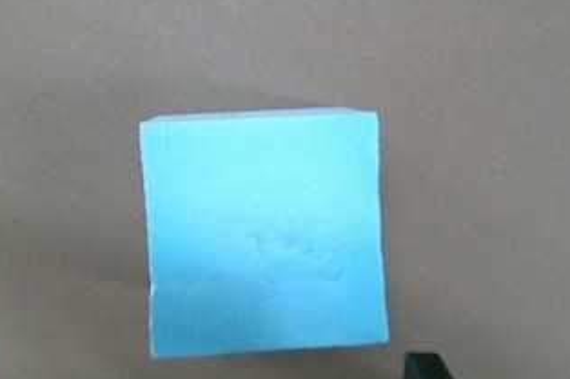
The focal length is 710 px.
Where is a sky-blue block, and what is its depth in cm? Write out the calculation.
Position in the image: (264, 207)
Endpoints: (258, 113), (270, 349)
Size in pixels = √((270 - 258)² + (349 - 113)²) = 236 px
Physical size ≈ 6.1 cm
Depth = focal length · physical size / size in pixels = 710 · 6.1 / 236 = 18.4 cm
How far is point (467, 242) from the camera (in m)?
0.238
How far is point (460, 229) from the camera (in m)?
0.237
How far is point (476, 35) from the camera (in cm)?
23.7
